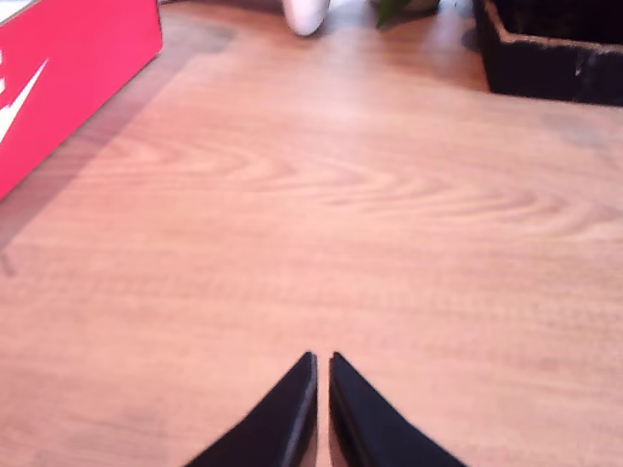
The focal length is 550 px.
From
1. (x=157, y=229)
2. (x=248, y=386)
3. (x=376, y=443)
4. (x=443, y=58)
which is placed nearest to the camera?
(x=376, y=443)

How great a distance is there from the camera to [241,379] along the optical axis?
22.0 centimetres

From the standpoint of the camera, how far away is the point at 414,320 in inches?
9.56

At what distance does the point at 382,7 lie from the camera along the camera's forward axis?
0.435 metres

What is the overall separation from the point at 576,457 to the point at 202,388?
143 mm

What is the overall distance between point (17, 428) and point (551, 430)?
0.201 metres

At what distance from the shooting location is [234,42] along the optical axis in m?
0.416

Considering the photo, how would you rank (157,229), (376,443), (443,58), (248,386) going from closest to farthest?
1. (376,443)
2. (248,386)
3. (157,229)
4. (443,58)

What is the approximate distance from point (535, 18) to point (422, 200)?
0.204 metres

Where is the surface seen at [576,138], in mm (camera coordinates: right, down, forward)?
(163, -58, 342)

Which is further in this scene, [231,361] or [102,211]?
[102,211]

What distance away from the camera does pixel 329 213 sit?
0.289 meters

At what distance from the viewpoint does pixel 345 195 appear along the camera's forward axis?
0.981ft

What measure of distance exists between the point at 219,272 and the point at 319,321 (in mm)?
54

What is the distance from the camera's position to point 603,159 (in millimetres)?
329

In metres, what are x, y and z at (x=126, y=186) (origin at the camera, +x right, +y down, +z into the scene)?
(-0.100, -0.025, 0.299)

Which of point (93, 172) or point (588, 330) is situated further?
point (93, 172)

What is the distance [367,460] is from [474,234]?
0.215m

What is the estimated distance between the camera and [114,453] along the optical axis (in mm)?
198

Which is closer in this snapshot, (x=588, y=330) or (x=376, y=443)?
(x=376, y=443)

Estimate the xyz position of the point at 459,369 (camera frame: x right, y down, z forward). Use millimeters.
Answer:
(61, 56, 226)

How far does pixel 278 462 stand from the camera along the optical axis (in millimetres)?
81

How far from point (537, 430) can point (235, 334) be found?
0.413 feet
